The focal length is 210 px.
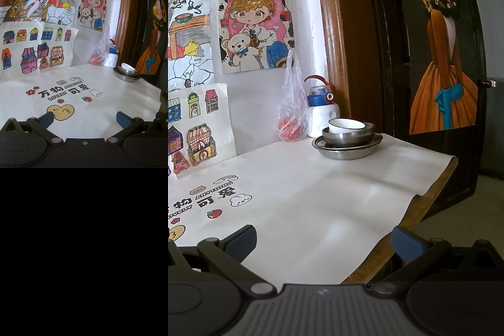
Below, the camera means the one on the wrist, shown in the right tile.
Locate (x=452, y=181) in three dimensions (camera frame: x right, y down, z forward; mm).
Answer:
(752, 82, 1202)

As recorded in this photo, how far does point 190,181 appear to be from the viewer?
420mm

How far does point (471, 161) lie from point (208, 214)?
1.474 m

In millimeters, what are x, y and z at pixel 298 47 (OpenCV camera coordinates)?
(-125, -418, 635)

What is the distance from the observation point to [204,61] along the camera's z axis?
0.424 metres

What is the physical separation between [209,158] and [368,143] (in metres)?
0.422

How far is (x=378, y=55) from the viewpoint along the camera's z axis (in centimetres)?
74.0

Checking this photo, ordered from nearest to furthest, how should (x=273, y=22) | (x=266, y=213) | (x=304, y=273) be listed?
(x=304, y=273) → (x=266, y=213) → (x=273, y=22)

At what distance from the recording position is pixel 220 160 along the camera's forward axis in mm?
528

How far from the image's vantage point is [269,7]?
50.7cm

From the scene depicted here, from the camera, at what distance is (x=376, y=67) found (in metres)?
0.747

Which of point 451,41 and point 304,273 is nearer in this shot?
point 304,273

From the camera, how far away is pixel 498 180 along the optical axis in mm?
1533

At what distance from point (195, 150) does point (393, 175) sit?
0.491 metres

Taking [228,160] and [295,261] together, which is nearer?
[295,261]

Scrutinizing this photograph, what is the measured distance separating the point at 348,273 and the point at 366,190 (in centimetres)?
16.1

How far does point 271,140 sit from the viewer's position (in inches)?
25.53

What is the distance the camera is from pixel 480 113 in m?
1.105

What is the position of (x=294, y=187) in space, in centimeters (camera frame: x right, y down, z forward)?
(-7.3, 3.4, 36.6)

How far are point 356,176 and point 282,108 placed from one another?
13.94 inches

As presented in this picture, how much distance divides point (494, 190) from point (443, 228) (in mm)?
776

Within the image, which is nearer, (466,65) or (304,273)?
(304,273)

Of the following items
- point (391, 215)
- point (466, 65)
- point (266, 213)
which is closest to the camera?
point (391, 215)
